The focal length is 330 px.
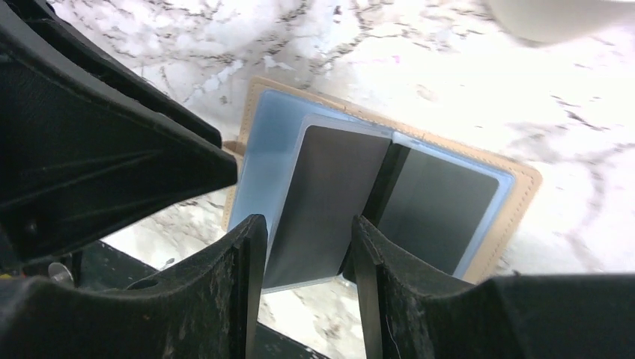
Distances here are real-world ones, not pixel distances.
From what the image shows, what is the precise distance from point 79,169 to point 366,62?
0.13 meters

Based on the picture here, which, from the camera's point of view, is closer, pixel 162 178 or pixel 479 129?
pixel 162 178

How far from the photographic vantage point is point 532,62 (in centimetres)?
14.4

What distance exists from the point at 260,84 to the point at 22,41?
11.8cm

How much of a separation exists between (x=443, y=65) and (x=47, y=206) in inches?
6.69

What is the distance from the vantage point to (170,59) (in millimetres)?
205

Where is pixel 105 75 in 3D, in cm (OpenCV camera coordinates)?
(-8.1, -4.0, 12.1)

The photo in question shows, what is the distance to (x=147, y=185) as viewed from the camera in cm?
12.2

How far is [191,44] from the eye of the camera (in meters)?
0.20

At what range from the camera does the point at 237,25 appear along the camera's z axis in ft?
0.61

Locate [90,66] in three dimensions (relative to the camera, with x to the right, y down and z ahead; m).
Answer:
(-0.084, -0.042, 0.117)

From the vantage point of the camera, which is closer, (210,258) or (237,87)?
(210,258)

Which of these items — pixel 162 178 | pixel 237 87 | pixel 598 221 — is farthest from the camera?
pixel 237 87

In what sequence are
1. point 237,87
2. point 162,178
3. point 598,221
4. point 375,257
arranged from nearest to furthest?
point 375,257, point 162,178, point 598,221, point 237,87

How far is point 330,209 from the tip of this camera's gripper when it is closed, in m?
0.03

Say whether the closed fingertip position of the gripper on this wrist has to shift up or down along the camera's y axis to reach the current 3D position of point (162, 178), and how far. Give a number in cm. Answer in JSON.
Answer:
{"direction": "up", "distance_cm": 2.0}

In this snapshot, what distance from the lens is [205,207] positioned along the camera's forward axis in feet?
0.74

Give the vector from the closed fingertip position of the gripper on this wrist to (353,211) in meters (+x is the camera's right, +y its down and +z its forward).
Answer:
(0.024, -0.002, 0.031)

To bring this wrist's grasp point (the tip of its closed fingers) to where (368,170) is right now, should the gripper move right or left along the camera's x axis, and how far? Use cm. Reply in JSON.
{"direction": "right", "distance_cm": 3.1}

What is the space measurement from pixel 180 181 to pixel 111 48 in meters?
0.15

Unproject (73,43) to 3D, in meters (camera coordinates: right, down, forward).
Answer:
(-0.086, -0.048, 0.112)

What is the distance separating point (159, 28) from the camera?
203 millimetres

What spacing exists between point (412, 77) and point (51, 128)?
0.15 meters

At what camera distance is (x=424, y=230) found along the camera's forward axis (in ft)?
0.58

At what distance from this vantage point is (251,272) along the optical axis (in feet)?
0.39

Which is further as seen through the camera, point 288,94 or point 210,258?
point 288,94

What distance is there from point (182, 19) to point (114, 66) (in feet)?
0.29
